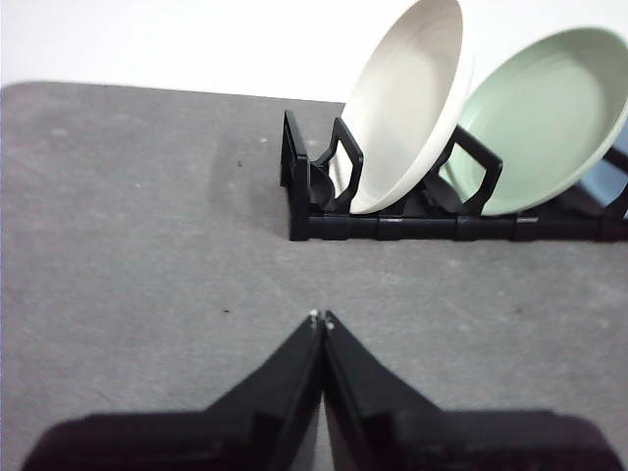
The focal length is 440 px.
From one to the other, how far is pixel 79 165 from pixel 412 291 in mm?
356

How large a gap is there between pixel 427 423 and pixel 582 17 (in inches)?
34.99

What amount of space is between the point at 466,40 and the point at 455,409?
24.9cm

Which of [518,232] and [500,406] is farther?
[518,232]

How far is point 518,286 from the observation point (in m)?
0.369

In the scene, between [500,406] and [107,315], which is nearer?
[500,406]

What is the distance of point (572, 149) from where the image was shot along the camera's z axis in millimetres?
395

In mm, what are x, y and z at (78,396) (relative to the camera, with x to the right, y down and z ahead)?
(-131, 87, 241)

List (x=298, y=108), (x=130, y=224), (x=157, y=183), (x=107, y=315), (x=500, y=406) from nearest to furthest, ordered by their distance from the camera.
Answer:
1. (x=500, y=406)
2. (x=107, y=315)
3. (x=130, y=224)
4. (x=157, y=183)
5. (x=298, y=108)

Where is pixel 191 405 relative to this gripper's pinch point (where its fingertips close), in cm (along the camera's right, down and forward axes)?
(-7.1, 6.6, 11.2)

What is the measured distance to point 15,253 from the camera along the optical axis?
1.087ft

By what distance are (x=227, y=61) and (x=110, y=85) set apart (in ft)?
0.595

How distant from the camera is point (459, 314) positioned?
1.087 feet

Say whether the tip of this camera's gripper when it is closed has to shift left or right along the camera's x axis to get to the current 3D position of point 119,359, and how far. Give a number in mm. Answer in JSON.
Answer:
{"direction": "left", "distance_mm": 119}

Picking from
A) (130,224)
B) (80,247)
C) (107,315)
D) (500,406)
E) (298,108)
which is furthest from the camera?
(298,108)

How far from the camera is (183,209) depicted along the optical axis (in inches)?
16.23

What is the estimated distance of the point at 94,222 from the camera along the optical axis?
37.8cm

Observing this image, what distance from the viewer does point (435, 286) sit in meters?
0.358

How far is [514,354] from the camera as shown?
11.91 inches

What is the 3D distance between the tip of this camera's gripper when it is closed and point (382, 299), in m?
0.211

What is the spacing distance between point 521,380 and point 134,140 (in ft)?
1.543

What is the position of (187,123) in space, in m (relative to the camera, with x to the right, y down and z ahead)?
(-0.177, -0.150, 0.594)

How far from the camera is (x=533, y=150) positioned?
43.1 cm

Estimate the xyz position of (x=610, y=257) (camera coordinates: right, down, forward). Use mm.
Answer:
(273, 20, 423)

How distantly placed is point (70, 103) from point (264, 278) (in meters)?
0.448

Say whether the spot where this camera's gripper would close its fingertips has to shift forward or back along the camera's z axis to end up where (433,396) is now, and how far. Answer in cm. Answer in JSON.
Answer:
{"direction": "forward", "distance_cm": 13.4}

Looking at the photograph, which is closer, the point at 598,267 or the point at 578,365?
the point at 578,365
